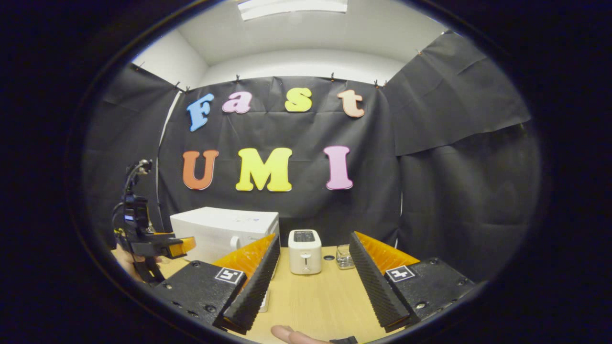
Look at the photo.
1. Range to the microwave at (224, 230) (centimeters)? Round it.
42
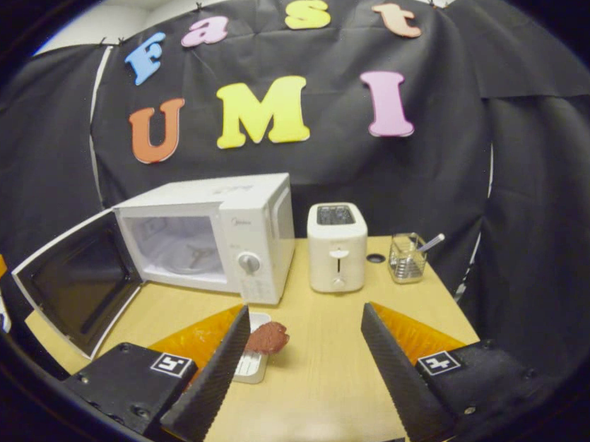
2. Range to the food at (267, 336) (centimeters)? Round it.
26
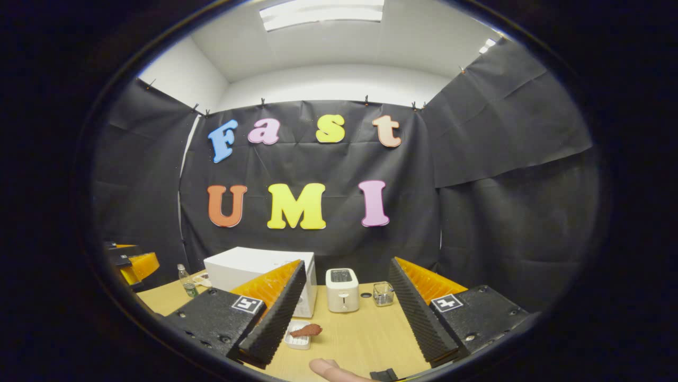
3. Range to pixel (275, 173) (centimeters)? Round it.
103
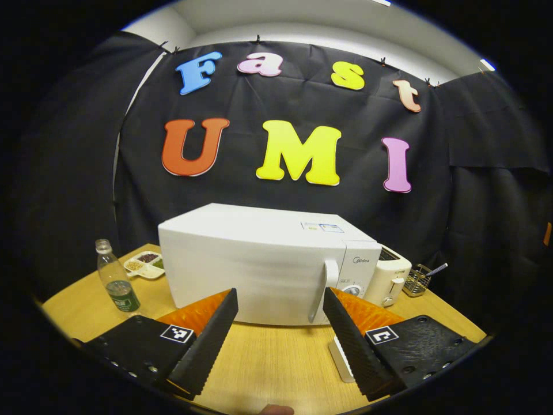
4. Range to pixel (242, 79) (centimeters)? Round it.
64
